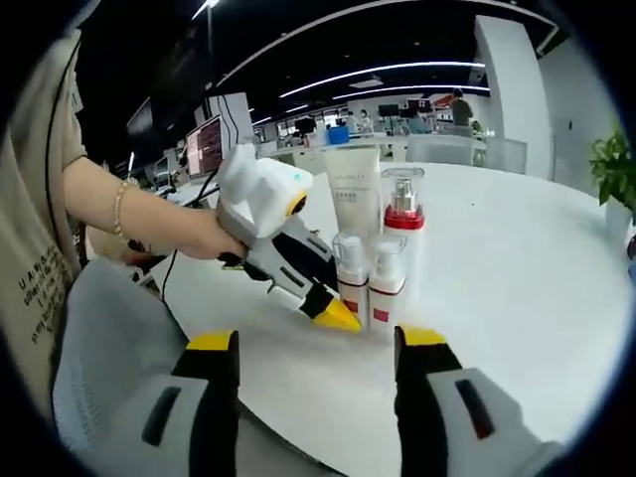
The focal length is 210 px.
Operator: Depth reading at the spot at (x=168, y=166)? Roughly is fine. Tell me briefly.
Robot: Maybe 117 cm.
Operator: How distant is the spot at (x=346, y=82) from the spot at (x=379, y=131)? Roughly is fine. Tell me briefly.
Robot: Looks like 168 cm.
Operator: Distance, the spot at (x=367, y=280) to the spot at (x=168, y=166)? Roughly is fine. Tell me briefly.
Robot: About 160 cm, straight-line.
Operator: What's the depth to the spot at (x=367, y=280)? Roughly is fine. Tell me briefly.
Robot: Depth: 17 cm.
